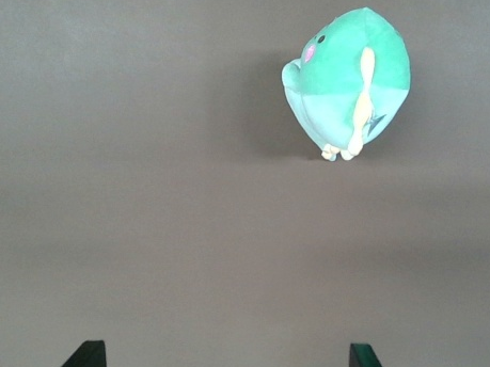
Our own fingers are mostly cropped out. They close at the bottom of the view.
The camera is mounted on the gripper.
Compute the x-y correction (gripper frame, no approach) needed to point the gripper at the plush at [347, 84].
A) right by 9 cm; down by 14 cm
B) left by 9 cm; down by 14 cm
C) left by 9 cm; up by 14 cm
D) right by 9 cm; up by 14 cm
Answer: D
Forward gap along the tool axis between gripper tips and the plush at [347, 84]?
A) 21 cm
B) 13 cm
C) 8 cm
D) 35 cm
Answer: A
